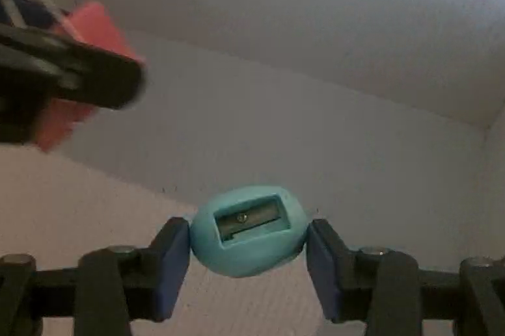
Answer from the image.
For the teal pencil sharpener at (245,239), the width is 3 cm.
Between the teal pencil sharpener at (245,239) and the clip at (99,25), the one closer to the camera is the teal pencil sharpener.
